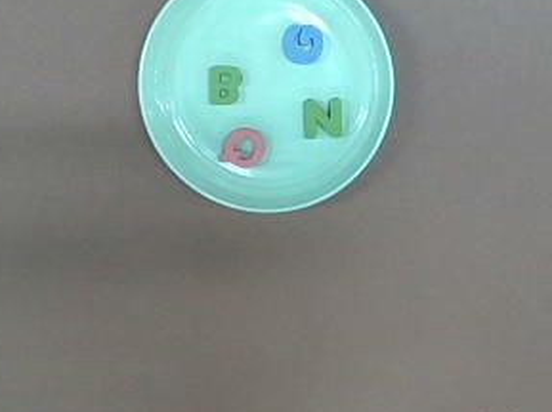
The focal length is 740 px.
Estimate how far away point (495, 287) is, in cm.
62.5
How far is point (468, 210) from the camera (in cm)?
61.3
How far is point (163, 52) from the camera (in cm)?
58.0
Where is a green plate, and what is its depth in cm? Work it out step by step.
Position in the image: (176, 132)
Endpoints: (138, 84), (394, 84)
Size in pixels = 394 - 138 = 256 px
Actual size: about 19.9 cm
Depth = focal length * actual size / size in pixels = 740 * 19.9 / 256 = 57.5 cm
